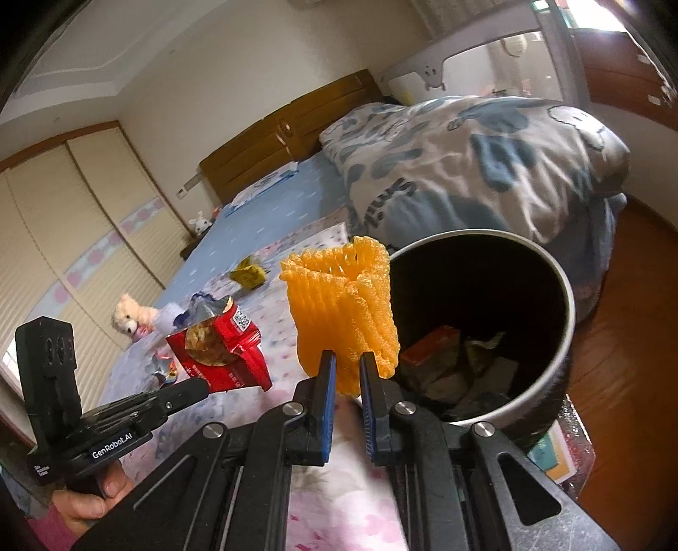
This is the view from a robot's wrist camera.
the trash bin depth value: 12.6 cm
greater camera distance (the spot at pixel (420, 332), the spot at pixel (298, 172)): The spot at pixel (298, 172)
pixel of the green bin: Can't see any green bin
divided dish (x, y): Not visible
